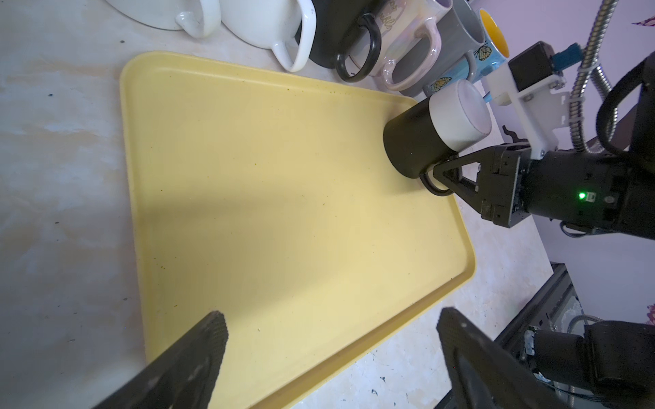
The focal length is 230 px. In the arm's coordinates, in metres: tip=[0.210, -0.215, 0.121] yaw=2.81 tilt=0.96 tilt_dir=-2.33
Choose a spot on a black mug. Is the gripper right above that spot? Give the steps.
Black mug: at (344, 17)
Going straight down, the gripper lands at: (259, 310)
Offset right in the picture ≈ 0.041 m
Offset up in the picture ≈ 0.264 m
Picture right, in the arm's axes = (cos(yaw), sin(yaw)) = (cos(2.81), sin(2.81)) = (-0.946, 0.326)
Picture up, in the arm's axes = (-sin(yaw), cos(yaw)) = (-0.326, -0.946)
Move = offset right * picture right + offset up * picture up = 0.041 * (-0.946, 0.326) + 0.264 * (-0.326, -0.946) = (-0.125, -0.236) m
New position = tip + move = (0.210, -0.215) + (-0.125, -0.236) = (0.085, -0.451) m
Distance to move = sqrt((-0.125)^2 + (-0.236)^2) = 0.267 m
Lined up (within 0.02 m)? 0.267 >= 0.02, so no
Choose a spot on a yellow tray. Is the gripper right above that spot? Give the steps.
Yellow tray: at (285, 232)
Going straight down, the gripper lands at: (259, 310)
Offset right in the picture ≈ 0.017 m
Offset up in the picture ≈ 0.060 m
Picture right, in the arm's axes = (cos(yaw), sin(yaw)) = (cos(2.81), sin(2.81)) = (-0.946, 0.326)
Picture up, in the arm's axes = (-sin(yaw), cos(yaw)) = (-0.326, -0.946)
Move = offset right * picture right + offset up * picture up = 0.017 * (-0.946, 0.326) + 0.060 * (-0.326, -0.946) = (-0.036, -0.051) m
New position = tip + move = (0.210, -0.215) + (-0.036, -0.051) = (0.174, -0.266) m
Distance to move = sqrt((-0.036)^2 + (-0.051)^2) = 0.062 m
Lined up (within 0.02 m)? 0.062 >= 0.02, so no
